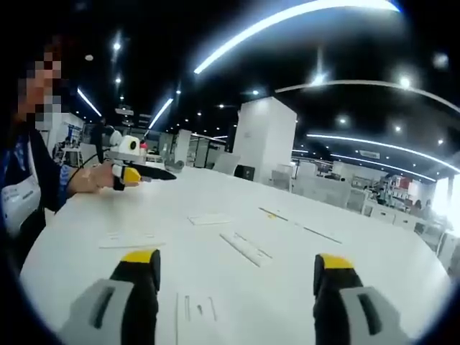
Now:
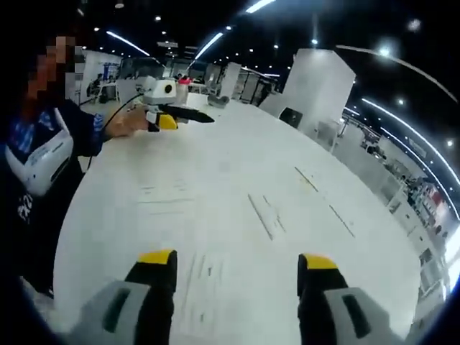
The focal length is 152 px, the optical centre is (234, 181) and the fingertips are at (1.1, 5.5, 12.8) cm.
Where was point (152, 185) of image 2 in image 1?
[119, 233]
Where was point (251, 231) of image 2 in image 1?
[234, 264]
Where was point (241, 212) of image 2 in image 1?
[218, 249]
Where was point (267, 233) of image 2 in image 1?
[252, 263]
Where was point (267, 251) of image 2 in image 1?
[255, 276]
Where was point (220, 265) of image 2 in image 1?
[209, 301]
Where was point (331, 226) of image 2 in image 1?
[314, 241]
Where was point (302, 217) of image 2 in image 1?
[281, 242]
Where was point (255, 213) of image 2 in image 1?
[233, 248]
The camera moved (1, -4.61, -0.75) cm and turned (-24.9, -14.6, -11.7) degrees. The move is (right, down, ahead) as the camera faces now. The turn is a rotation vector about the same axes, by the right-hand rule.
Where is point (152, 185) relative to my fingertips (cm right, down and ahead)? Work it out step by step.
In image 1: (119, 233)
Lens distortion: too large to triangulate
Depth: about 22.8 cm
Right of the camera: about -13.8 cm
Down from the camera: about 0.8 cm
Offset = (right, down, depth) - fingertips = (-13.8, 0.8, 22.8) - (1.1, 5.5, 12.8) = (-14.9, -4.7, 10.0) cm
Between the fingers? no
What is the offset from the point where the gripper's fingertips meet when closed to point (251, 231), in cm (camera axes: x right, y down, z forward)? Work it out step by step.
In image 1: (234, 264)
Lens distortion: too large to triangulate
Depth: about 21.4 cm
Right of the camera: about 2.6 cm
Down from the camera: about 7.5 cm
Offset = (right, down, depth) - fingertips = (2.6, 7.5, 21.4) - (1.1, 5.5, 12.8) = (1.5, 2.0, 8.6) cm
Between the fingers? no
